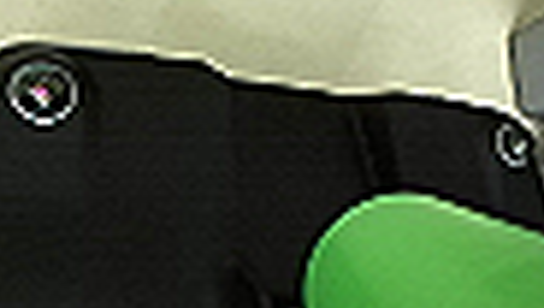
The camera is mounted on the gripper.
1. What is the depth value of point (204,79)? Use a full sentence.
The range from the camera to point (204,79) is 0.509m.
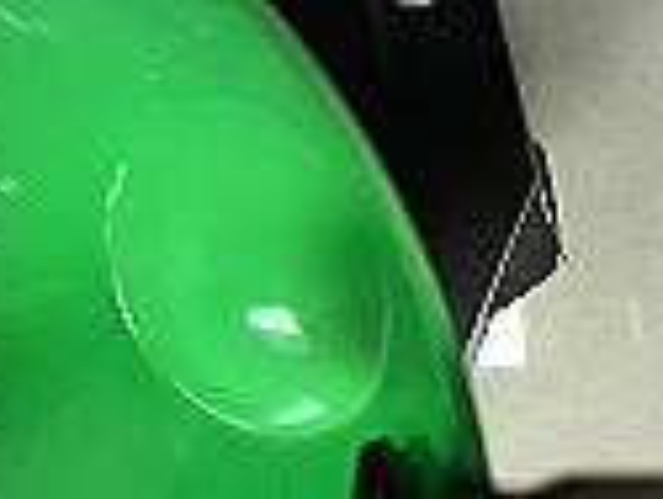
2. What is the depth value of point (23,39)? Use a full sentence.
The range from the camera to point (23,39) is 0.123m.
